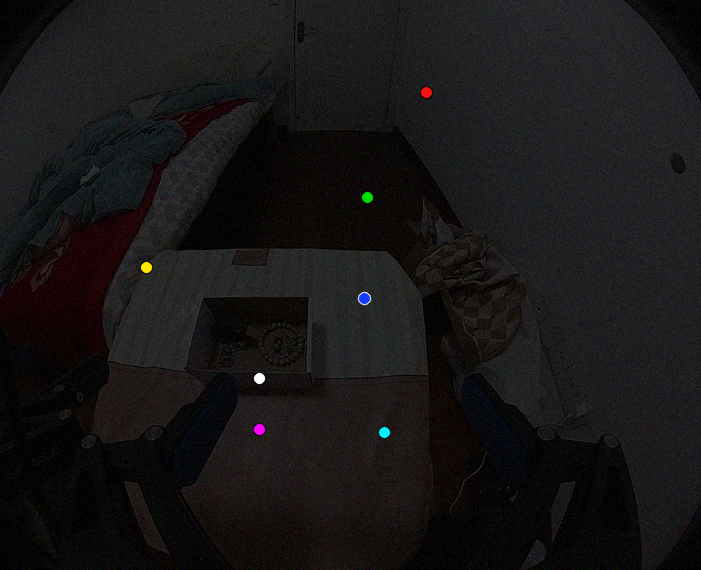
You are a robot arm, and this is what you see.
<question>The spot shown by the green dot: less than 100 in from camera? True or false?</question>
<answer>true</answer>
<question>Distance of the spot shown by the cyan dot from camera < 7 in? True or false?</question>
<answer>false</answer>
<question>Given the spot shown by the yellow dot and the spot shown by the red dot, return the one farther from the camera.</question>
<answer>the spot shown by the red dot</answer>
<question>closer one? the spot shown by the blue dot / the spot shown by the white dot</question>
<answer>the spot shown by the white dot</answer>
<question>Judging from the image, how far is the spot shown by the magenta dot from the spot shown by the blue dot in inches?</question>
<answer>11.3 in</answer>
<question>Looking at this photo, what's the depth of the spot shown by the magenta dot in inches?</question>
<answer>13.6 in</answer>
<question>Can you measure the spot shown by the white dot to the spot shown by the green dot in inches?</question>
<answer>52.2 in</answer>
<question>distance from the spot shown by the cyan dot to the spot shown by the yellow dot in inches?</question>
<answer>24.0 in</answer>
